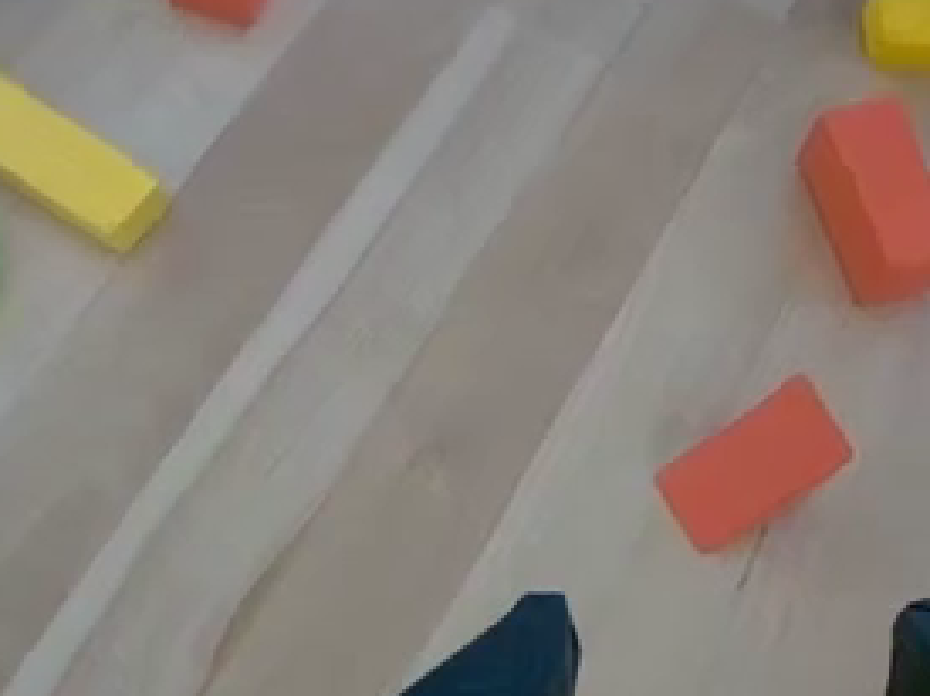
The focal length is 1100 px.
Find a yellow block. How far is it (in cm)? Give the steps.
Location: (5, 130)
Edges: (20, 190), (66, 120)
Size in pixels = √((66 - 20)² + (190 - 120)²) = 84 px
Real size ≈ 2.6 cm
Distance from the camera = focal length × real size / size in pixels = 1100 × 2.6 / 84 = 34.0 cm
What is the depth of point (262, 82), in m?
0.363
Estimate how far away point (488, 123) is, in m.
0.374
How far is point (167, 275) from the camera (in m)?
0.337
